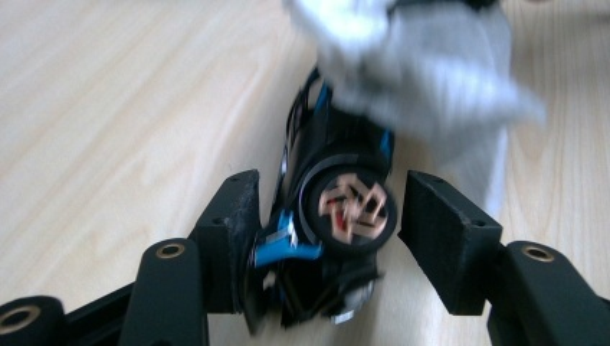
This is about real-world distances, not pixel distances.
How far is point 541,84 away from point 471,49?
152 mm

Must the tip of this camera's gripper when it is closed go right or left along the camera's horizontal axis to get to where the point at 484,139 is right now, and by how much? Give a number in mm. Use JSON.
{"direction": "right", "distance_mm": 39}

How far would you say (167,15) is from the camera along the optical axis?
220 mm

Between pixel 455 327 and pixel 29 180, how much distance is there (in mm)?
205

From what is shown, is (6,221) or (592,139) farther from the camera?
(592,139)

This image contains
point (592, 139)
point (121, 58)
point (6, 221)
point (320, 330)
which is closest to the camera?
point (320, 330)

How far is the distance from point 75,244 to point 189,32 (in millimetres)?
148

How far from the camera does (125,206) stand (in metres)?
0.146

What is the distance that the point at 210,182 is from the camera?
15.3cm

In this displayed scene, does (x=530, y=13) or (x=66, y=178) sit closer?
(x=66, y=178)

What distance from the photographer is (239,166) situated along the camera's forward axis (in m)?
0.158

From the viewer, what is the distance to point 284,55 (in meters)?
0.199

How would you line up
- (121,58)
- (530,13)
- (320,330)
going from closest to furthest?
(320,330) → (121,58) → (530,13)

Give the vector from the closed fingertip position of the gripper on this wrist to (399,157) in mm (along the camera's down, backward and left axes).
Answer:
(-15, -47, -39)

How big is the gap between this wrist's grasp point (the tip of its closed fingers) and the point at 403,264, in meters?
0.049

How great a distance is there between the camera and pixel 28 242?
0.450ft

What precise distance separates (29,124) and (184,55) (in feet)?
0.307

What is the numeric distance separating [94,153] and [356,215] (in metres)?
0.145

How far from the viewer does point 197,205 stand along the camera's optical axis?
0.147 metres

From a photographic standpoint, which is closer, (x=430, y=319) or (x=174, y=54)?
(x=430, y=319)

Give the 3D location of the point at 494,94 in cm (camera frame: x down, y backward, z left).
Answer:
(-1.9, -7.6, -4.7)

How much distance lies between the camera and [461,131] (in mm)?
82

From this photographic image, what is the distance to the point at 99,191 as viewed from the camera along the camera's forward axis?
150mm

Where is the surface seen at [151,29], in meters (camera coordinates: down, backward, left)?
(-0.098, -0.212, 0.105)

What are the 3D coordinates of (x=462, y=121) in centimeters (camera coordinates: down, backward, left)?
(-1.3, -7.8, -4.0)

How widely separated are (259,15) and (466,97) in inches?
7.34

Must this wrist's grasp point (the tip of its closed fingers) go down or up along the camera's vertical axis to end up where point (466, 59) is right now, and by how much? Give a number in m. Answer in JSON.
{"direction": "up", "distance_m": 0.035}
